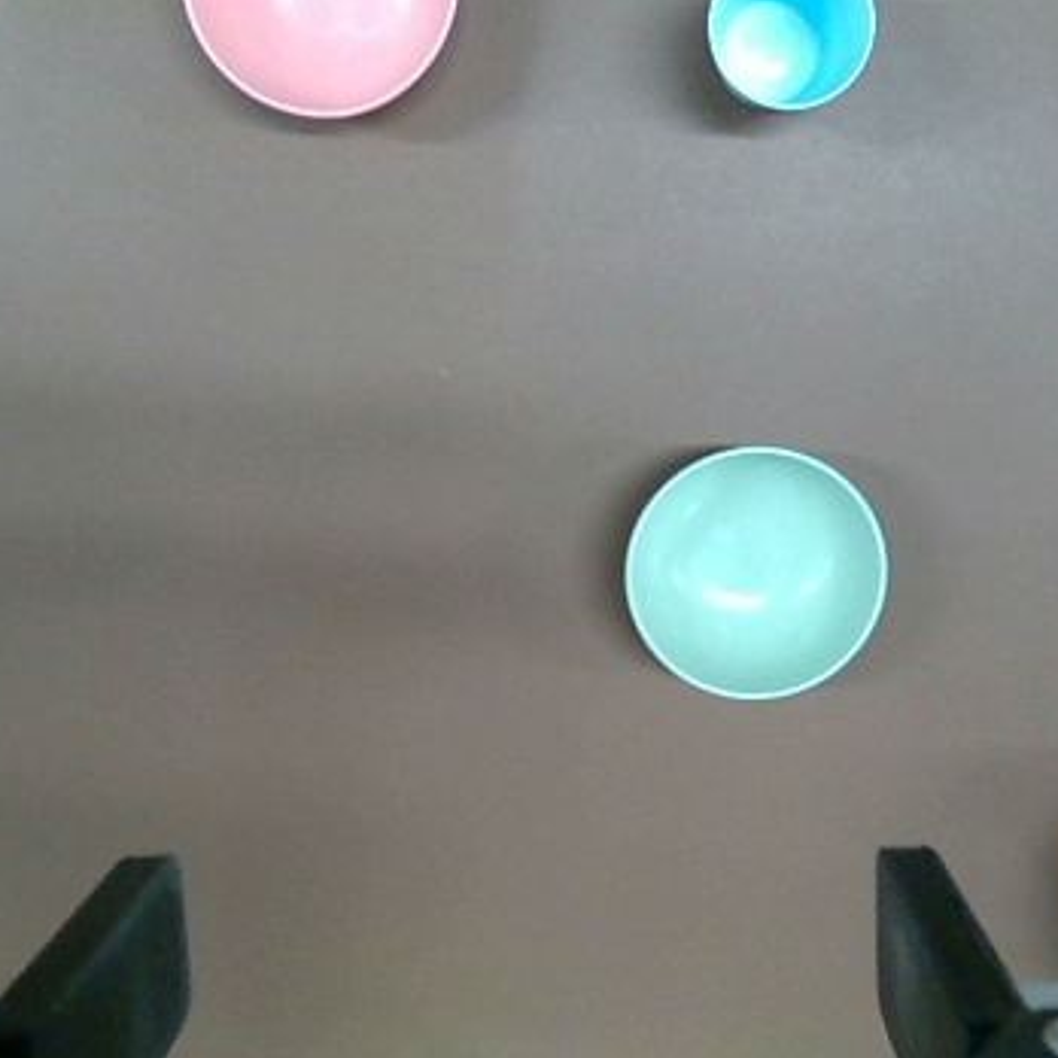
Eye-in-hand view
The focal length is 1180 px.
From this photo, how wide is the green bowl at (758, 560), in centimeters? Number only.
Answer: 13.7
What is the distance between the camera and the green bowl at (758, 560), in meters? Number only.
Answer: 0.647
